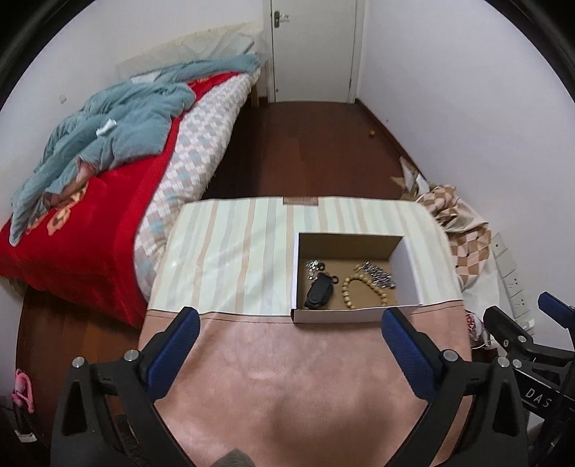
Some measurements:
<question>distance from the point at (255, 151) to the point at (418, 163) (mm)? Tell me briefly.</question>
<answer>Straight line: 1066 mm.</answer>
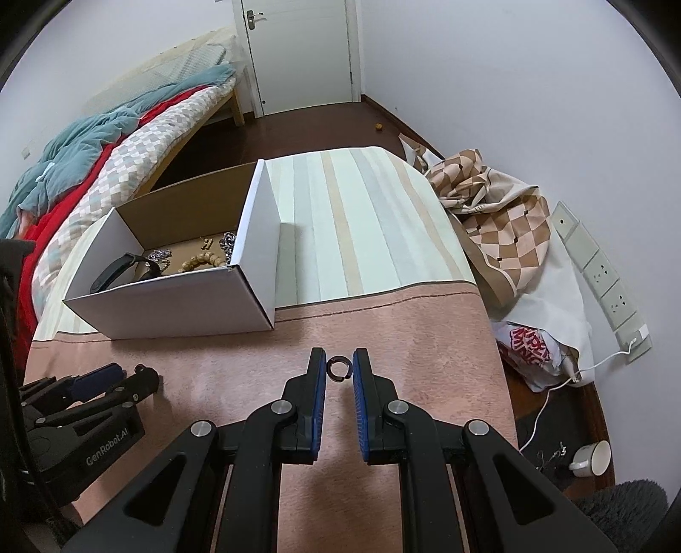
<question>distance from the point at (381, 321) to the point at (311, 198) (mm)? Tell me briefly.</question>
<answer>Straight line: 157 mm.</answer>
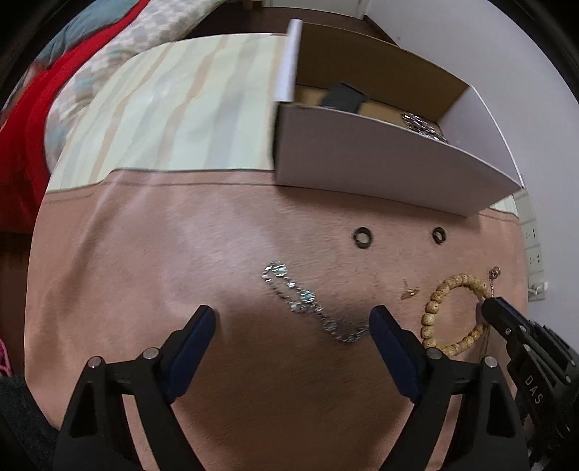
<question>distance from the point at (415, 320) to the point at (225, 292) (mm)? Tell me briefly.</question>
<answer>Straight line: 125 mm.</answer>
